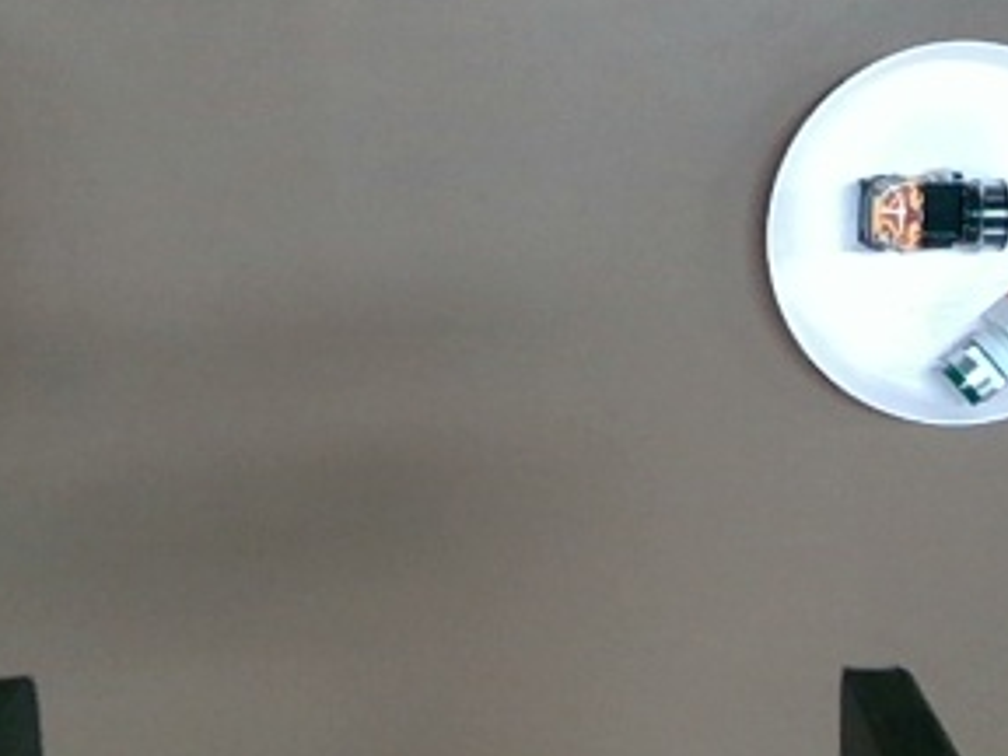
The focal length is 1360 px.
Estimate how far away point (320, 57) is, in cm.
65.9
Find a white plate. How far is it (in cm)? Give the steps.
Pixel: (985, 110)
Endpoints: (959, 43), (959, 425)
Size in pixels = 425 - 43 = 382 px
Actual size ≈ 18.4 cm
Distance from the camera = focal length · actual size / size in pixels = 1360 · 18.4 / 382 = 65.5 cm
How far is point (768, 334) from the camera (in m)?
0.670
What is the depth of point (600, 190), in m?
0.664
